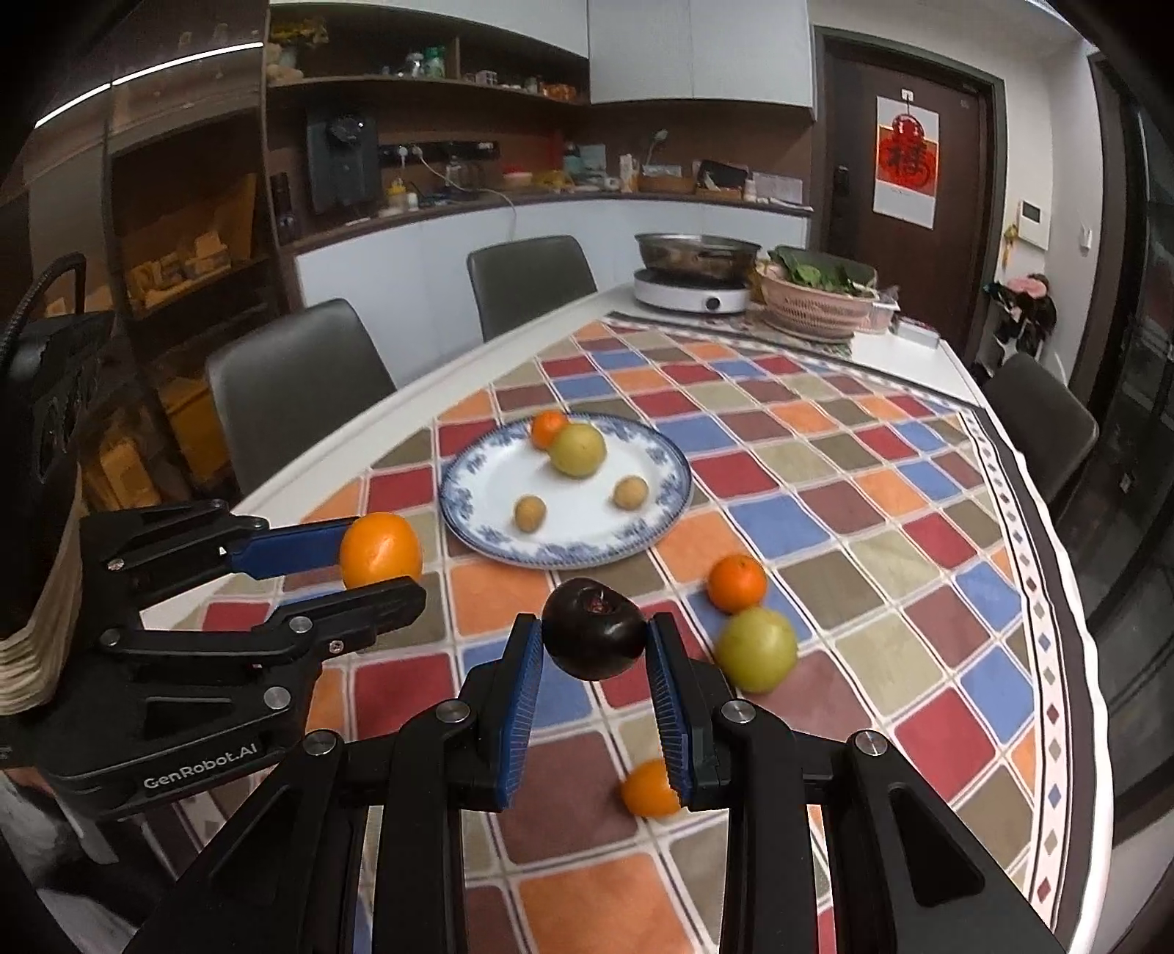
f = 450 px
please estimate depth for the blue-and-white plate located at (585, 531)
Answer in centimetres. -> The depth is 34.9 centimetres.
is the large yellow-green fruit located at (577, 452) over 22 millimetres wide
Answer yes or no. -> yes
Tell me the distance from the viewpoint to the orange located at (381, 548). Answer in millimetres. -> I'd estimate 141 millimetres.
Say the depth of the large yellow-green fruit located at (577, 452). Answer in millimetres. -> Around 381 millimetres.
